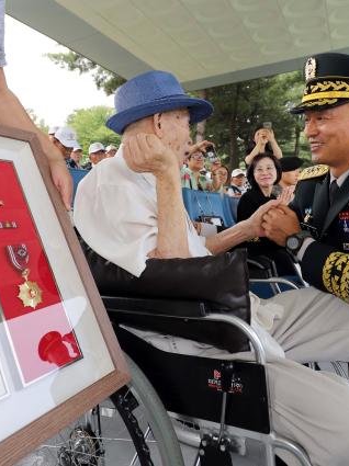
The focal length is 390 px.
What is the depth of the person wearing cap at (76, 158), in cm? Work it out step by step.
Opposite edges: (78, 146), (76, 167)
Actual span ≈ 33.2 cm
Span in the image = √((78 - 76)² + (167 - 146)²) = 21 px
Distance from the camera = focal length × actual span / span in the image = 390 × 33.2 / 21 = 616.6 cm
